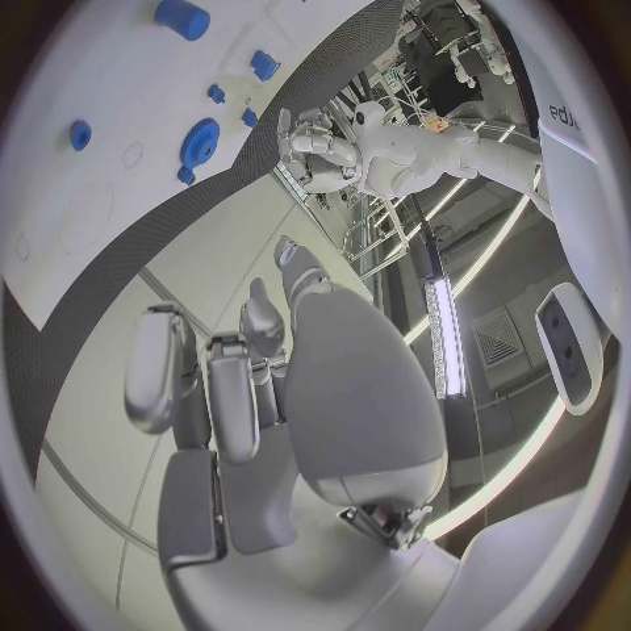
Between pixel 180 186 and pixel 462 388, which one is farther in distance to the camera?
pixel 462 388

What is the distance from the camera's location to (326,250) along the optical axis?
1.45m

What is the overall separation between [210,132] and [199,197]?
180 mm

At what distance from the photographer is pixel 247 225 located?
110.4 centimetres

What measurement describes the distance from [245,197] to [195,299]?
0.65 meters

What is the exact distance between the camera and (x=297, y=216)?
1310 mm

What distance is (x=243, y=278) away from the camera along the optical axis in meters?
1.07

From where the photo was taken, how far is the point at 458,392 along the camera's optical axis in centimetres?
46.6

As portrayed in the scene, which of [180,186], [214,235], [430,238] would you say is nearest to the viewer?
[180,186]

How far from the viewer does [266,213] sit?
3.909 feet

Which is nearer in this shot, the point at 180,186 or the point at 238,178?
the point at 180,186

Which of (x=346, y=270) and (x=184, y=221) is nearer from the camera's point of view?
(x=184, y=221)

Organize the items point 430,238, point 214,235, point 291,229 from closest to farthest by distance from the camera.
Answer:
point 430,238 < point 214,235 < point 291,229

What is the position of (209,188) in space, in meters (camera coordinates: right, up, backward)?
(-0.224, 0.226, -0.319)

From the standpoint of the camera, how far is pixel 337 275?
1.53 meters

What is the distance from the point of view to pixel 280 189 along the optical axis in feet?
4.08

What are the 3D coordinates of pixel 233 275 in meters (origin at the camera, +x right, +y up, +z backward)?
(-0.480, 0.201, -1.035)

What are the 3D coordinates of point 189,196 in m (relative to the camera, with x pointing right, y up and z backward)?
(-0.230, 0.182, -0.264)

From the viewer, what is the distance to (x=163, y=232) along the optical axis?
0.844 feet

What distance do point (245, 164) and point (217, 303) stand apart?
711 mm

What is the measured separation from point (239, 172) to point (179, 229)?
0.21m

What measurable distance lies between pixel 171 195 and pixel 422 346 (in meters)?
2.89

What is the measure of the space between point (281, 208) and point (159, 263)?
90.9 centimetres
